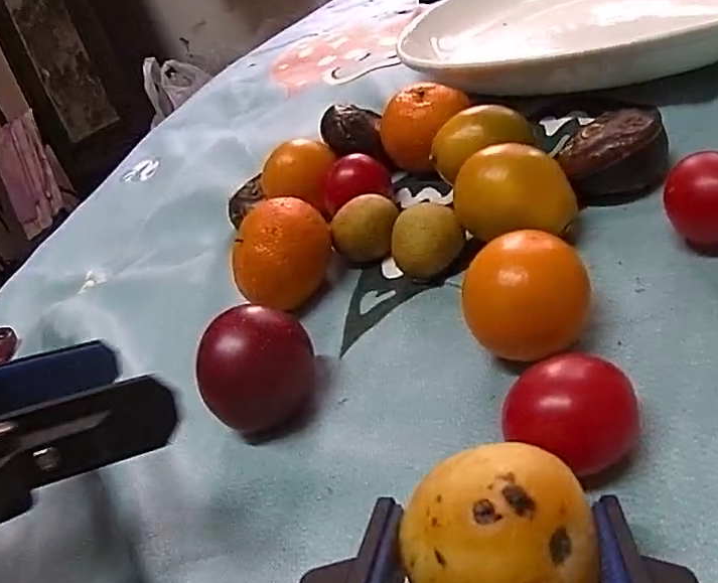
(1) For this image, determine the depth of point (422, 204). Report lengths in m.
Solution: Approx. 0.219 metres.
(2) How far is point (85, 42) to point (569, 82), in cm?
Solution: Approx. 169.5 centimetres.
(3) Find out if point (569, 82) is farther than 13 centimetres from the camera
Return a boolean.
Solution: True
